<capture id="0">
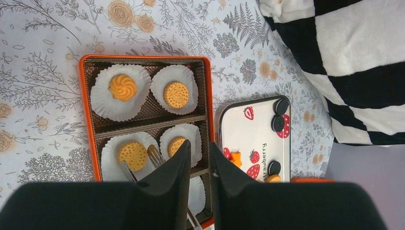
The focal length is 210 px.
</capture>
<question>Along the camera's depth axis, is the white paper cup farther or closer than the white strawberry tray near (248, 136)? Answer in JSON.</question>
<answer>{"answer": "closer"}</answer>
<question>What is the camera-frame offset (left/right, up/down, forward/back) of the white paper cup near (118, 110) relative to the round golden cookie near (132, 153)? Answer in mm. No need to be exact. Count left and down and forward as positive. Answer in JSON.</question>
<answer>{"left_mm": 20, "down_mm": -70, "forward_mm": -8}</answer>
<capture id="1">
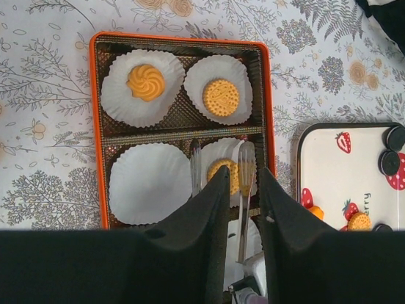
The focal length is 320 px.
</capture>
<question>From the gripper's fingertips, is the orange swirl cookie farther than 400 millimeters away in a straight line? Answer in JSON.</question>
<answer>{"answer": false}</answer>
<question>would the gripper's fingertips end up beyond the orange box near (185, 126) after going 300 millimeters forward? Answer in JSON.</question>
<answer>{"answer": true}</answer>
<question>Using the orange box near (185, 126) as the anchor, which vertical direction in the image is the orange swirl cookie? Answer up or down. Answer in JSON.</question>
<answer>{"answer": "up"}</answer>
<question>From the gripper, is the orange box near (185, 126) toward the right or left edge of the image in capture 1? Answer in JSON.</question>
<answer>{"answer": "left"}</answer>
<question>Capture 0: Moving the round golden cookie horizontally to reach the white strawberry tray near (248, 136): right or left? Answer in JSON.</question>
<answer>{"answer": "right"}</answer>
